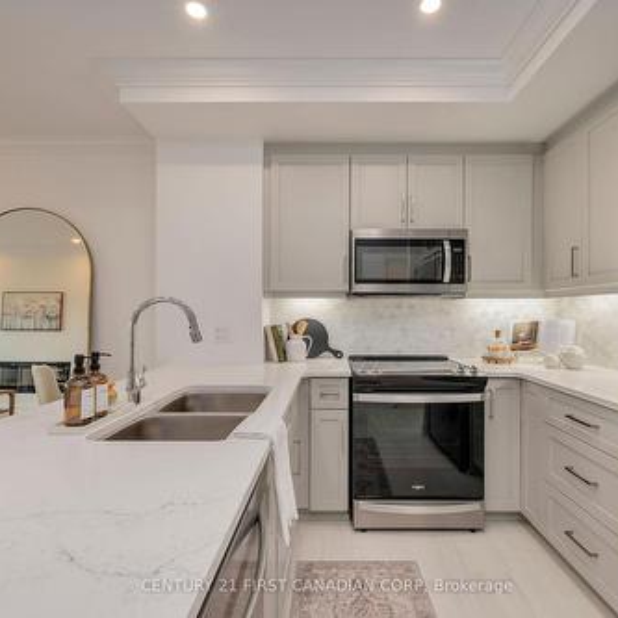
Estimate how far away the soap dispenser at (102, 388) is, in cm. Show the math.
Edges: (96, 350), (105, 415)
Real size ≈ 20.5 cm
Size in pixels = √((105 - 96)² + (415 - 350)²) = 66 px
Focal length ≈ 450 px
Distance = focal length · real size / size in pixels = 450 · 20.5 / 66 = 139.8 cm
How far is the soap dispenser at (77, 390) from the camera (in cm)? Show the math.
Edges: (79, 353), (79, 426)
Real size ≈ 20.5 cm
Size in pixels = 426 - 353 = 73 px
Distance = focal length · real size / size in pixels = 450 · 20.5 / 73 = 126.4 cm
